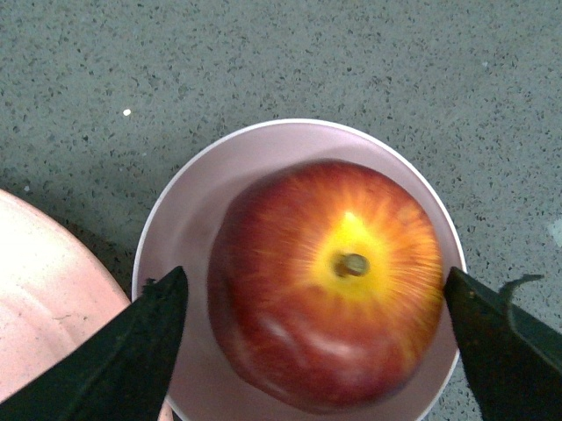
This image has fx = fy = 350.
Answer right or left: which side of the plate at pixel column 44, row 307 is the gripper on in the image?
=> Right.
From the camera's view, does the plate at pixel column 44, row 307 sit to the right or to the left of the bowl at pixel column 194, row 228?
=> Left.
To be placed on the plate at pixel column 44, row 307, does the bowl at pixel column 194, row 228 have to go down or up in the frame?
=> Down.
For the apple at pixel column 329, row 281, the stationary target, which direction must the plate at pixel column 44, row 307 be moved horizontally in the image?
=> Right.
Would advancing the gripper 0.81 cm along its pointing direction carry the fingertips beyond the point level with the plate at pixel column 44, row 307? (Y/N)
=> N.
